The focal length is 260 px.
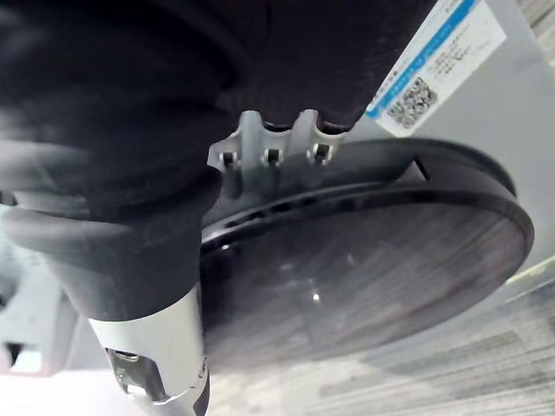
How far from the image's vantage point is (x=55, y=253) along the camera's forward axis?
5.8cm

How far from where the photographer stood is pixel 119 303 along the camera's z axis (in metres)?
0.070

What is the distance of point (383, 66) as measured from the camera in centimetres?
7.5

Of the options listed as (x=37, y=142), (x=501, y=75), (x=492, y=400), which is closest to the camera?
(x=37, y=142)

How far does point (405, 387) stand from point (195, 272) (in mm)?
733

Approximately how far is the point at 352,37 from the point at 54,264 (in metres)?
0.085

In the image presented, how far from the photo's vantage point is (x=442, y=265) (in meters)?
0.189

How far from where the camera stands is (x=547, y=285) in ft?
1.477

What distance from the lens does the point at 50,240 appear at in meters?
0.056

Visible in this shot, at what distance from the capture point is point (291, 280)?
16.3cm

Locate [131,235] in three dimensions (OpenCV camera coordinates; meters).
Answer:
(-0.034, 0.006, 0.061)

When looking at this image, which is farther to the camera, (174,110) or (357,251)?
(357,251)

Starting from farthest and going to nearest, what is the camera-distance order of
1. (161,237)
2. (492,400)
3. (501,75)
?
(492,400) → (501,75) → (161,237)

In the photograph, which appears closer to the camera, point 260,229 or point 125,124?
point 125,124

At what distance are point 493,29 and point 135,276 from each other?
0.159 m

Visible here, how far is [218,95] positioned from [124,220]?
0.035 metres

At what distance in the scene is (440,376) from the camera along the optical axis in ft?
1.805

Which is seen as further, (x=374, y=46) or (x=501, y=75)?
(x=501, y=75)

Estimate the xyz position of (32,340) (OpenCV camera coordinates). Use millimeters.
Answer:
(-187, 101, 191)

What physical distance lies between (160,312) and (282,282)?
9.7 centimetres

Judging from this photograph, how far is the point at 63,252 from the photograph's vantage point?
5.8cm

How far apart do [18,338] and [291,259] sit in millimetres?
213

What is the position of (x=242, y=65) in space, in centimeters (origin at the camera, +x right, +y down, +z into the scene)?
(-0.7, -2.7, 5.2)
